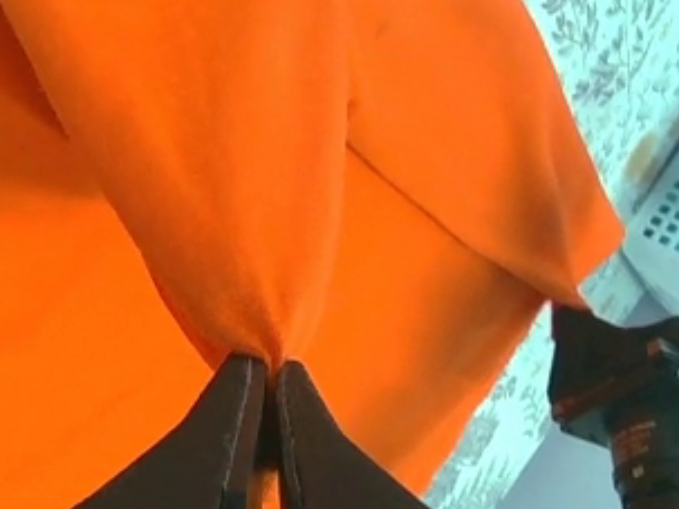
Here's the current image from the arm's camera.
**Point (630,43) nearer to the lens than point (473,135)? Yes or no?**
no

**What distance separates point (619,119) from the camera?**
I'd estimate 22.6 inches.

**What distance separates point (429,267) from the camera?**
It's roughly 18.3 inches from the lens.

